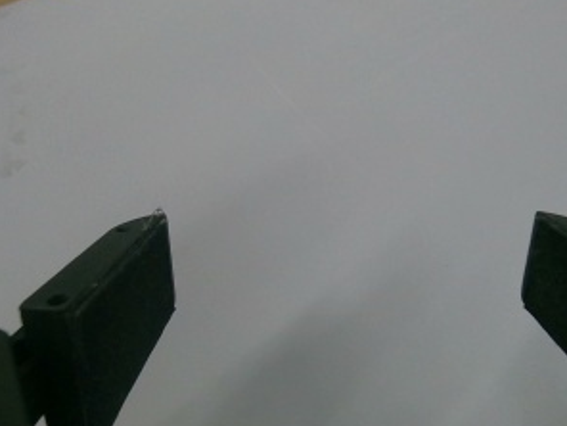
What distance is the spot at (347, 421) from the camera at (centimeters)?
12.7
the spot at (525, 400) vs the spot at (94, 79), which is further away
spot at (94, 79)
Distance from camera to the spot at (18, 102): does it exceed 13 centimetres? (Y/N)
Y.
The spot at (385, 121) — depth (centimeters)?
20.4
